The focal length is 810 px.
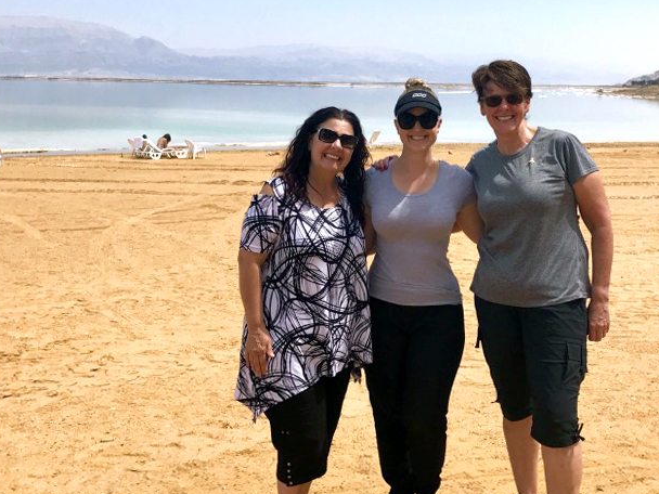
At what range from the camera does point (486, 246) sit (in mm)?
3258

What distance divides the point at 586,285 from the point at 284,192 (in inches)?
50.0

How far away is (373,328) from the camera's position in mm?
3390

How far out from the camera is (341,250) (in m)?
3.26

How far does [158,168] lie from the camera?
767 inches

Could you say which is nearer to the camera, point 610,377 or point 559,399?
point 559,399

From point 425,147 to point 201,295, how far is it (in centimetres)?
523

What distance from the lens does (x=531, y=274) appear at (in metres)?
3.12

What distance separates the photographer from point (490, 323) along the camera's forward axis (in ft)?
10.8

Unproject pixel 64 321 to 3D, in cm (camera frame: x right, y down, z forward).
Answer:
(-232, 65, 739)

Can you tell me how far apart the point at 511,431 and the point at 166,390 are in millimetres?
2899

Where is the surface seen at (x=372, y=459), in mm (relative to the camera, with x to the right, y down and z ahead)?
(244, 1205, 4598)

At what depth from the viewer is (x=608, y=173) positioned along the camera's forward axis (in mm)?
17613

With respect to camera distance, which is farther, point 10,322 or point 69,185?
point 69,185

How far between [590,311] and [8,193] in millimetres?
13571

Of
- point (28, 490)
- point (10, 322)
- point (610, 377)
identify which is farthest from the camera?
point (10, 322)

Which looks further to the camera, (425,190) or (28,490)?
(28,490)

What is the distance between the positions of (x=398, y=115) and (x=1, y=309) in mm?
5582

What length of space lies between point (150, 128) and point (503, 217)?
3600 centimetres

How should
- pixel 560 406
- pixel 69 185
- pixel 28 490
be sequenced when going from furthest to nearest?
pixel 69 185
pixel 28 490
pixel 560 406

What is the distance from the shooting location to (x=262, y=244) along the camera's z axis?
3.22 metres

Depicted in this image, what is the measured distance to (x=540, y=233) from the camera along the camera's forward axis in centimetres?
312

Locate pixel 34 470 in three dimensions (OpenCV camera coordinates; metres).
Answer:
(-1.60, 1.22, 4.57)
